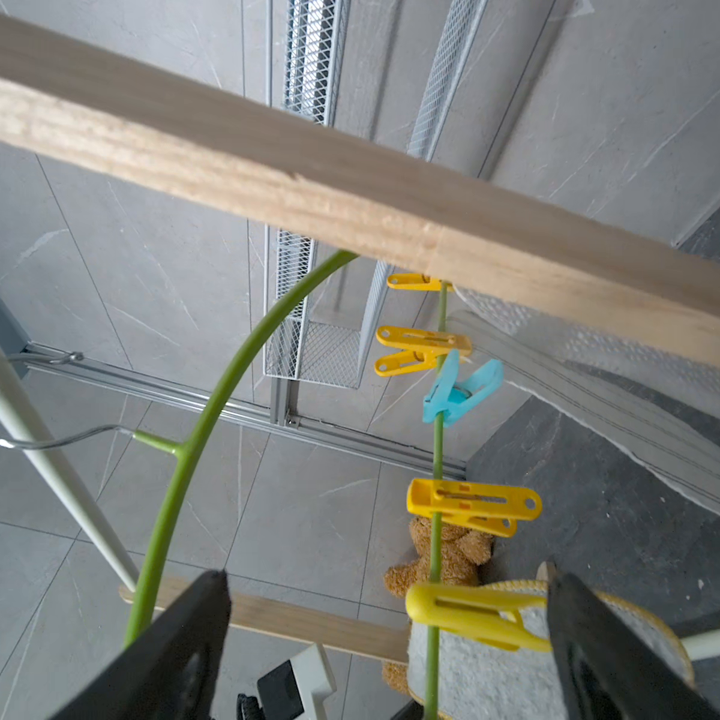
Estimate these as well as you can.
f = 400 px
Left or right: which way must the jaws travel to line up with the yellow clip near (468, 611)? Right, no doubt.
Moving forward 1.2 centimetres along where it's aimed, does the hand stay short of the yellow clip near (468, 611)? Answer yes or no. yes
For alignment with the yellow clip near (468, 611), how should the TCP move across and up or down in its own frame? It's 2.5 centimetres right and 4.4 centimetres down in the gripper's frame.
